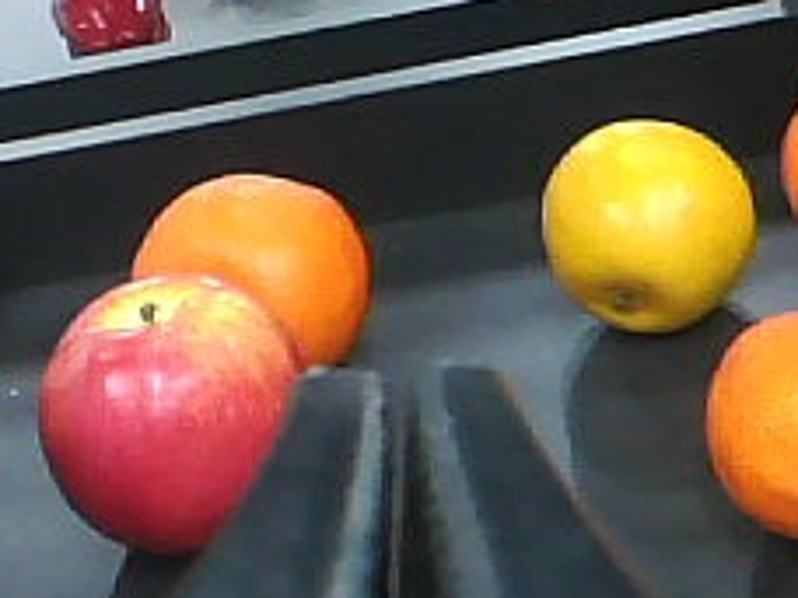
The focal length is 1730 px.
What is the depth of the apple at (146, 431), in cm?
59.6
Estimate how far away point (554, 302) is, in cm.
74.8
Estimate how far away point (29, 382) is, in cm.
77.6
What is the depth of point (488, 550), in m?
0.091
